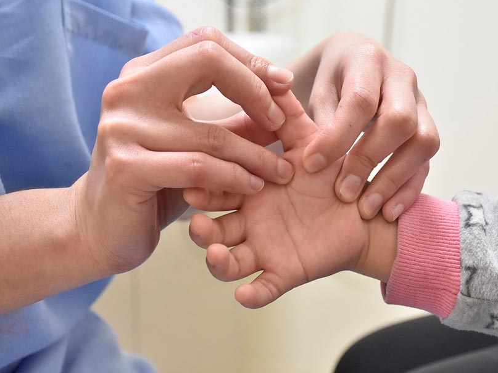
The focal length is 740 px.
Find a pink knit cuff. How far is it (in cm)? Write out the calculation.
Position in the image: (427, 258)
Edge pixels: (421, 307), (433, 196)
Apparent span = √((433 − 421)² + (307 − 196)²) = 112 px
Physical span ≈ 6.0 cm
Depth = focal length × physical span ÷ apparent span = 740 × 6.0 ÷ 112 = 39.6 cm
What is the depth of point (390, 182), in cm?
38.8
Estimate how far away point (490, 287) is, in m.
0.383
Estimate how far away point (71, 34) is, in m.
0.431
